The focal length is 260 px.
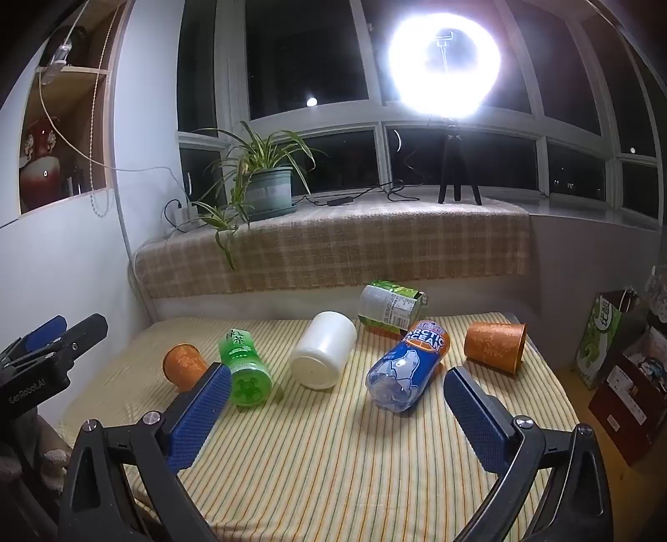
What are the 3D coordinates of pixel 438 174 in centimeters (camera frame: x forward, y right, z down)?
(108.9, 49.8, -55.2)

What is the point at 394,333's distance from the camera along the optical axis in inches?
15.96

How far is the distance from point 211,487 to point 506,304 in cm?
60.2

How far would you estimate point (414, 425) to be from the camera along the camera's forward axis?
0.840 feet

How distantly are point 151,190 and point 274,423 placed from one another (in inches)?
29.85

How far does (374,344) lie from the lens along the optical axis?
416 mm

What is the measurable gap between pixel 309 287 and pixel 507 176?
1.237 m

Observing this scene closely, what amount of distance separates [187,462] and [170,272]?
23.85 inches

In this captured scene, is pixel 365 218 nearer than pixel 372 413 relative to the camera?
No

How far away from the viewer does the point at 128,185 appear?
0.508m

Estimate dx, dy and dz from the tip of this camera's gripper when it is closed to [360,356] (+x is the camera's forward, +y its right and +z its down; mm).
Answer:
(262, 38, 70)

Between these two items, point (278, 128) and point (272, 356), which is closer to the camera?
point (272, 356)

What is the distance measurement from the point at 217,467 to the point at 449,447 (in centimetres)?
25.8

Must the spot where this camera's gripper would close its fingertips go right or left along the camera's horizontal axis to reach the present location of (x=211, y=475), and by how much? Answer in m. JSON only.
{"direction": "left", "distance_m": 0.139}

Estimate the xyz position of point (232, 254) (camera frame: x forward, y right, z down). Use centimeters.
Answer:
(49.9, -21.2, -7.0)

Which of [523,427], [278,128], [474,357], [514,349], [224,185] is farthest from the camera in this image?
[224,185]

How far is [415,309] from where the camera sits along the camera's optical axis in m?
0.381

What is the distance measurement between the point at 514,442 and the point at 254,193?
0.632 meters

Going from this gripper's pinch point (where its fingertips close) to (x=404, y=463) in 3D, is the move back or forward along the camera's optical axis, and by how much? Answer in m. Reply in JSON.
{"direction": "forward", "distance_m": 0.083}

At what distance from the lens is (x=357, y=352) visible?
402mm

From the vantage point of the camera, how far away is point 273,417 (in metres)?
0.291

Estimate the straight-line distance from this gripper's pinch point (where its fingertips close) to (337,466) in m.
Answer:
0.175

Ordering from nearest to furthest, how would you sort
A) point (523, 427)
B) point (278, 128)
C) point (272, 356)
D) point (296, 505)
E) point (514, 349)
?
point (523, 427) < point (296, 505) < point (514, 349) < point (272, 356) < point (278, 128)

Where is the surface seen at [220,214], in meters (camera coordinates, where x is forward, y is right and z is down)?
(0.428, -0.213, -0.136)

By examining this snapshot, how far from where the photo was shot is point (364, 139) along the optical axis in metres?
1.073

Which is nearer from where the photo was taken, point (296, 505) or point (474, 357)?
point (296, 505)

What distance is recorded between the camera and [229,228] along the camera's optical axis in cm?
43.2
